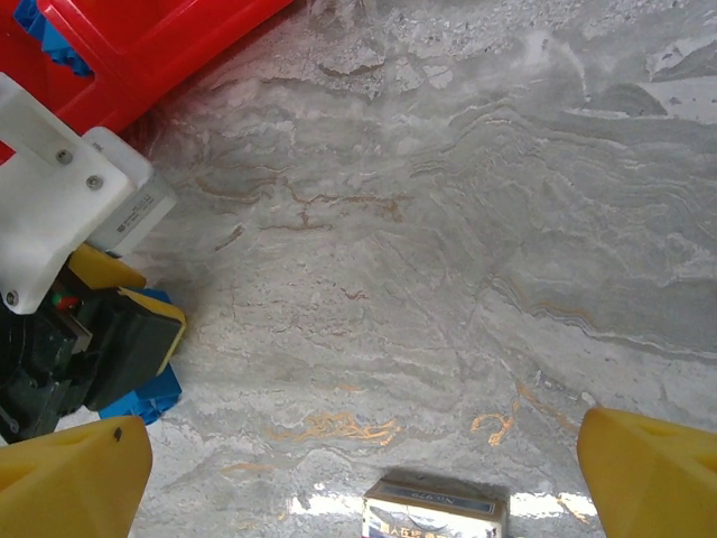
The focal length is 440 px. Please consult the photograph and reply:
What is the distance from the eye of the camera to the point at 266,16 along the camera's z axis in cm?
24.0

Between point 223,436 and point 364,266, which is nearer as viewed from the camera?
point 364,266

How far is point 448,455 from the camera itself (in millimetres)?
199

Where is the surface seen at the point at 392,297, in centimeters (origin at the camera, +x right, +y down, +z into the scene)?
(1.6, 1.4, 21.8)

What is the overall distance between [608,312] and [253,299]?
0.179 meters

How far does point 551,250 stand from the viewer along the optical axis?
19.1cm

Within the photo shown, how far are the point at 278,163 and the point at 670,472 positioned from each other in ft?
0.757

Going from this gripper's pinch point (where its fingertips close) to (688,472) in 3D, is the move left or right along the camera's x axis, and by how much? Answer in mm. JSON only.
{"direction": "right", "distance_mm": 48}

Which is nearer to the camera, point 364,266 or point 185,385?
point 364,266

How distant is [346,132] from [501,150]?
0.274ft

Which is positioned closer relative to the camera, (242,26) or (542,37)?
(542,37)

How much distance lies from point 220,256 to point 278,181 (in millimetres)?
58

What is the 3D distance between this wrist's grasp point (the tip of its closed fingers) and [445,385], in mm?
118

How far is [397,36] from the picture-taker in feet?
0.765

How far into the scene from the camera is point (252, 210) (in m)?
0.258

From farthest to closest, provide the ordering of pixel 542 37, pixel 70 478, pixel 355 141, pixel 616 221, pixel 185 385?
pixel 185 385, pixel 355 141, pixel 542 37, pixel 616 221, pixel 70 478

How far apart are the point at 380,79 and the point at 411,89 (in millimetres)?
20

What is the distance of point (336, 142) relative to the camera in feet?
0.790

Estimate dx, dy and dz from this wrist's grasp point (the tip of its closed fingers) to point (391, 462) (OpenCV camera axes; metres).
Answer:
(0.014, 0.057, 0.116)

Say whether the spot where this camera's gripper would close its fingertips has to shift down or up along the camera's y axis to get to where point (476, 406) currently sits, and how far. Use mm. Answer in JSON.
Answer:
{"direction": "down", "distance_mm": 26}

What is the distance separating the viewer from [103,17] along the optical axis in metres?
0.242

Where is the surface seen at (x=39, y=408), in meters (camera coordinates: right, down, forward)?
(-0.129, 0.056, 0.175)

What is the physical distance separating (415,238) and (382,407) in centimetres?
8.5

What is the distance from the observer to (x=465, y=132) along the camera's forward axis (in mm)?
212

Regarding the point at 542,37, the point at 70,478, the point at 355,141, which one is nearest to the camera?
the point at 70,478

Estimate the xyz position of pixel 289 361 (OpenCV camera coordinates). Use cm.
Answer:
(-3.8, 5.0, 23.7)

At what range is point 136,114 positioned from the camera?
10.66 inches
